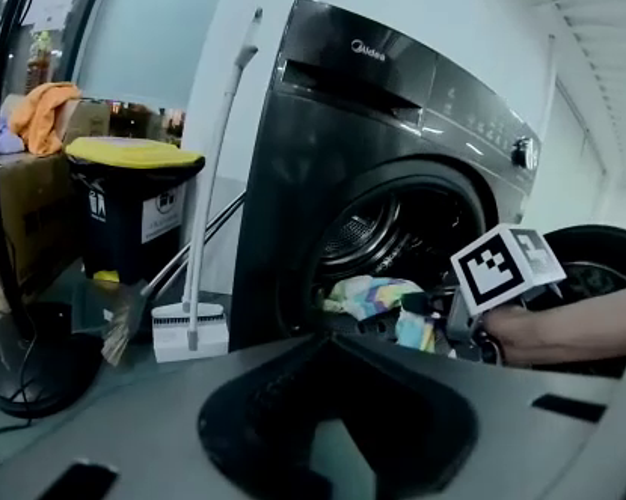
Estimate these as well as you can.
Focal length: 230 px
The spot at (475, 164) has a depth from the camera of 0.303 m.
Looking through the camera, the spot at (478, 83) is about 0.247 m away.
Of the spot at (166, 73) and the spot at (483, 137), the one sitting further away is the spot at (166, 73).
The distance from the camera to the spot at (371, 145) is 0.264 m.
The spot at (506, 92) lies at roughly 0.985 m from the camera.
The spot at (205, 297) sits 0.907 m from the camera.
